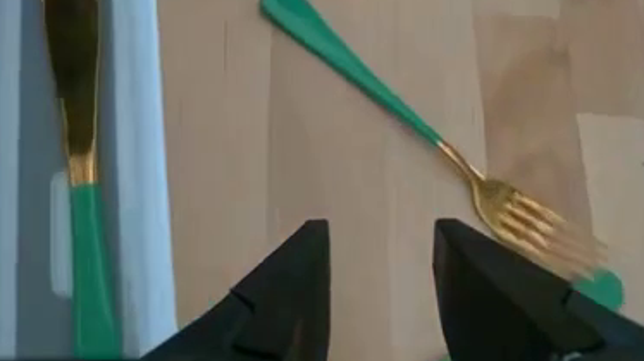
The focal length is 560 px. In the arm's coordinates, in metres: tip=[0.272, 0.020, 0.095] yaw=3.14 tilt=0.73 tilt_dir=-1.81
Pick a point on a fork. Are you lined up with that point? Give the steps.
Fork: at (419, 133)
Spot straight below the gripper: (304, 303)
Gap right in the picture: about 0.048 m
Gap up in the picture: about 0.071 m
Picture right, in the arm's axes = (cos(yaw), sin(yaw)) = (cos(3.14), sin(3.14)) = (-1.000, 0.002)
Picture up, in the arm's axes = (-sin(yaw), cos(yaw)) = (-0.002, -1.000)
Move = gap right * picture right + gap up * picture up = 0.048 * (-1.000, 0.002) + 0.071 * (-0.002, -1.000) = (-0.048, -0.071) m
Goal = tip + move = (0.272, 0.020) + (-0.048, -0.071) = (0.224, -0.051) m
Length of the move = sqrt((-0.048)^2 + (-0.071)^2) = 0.086 m
Lined up (within 0.02 m)? 0.086 >= 0.02, so no
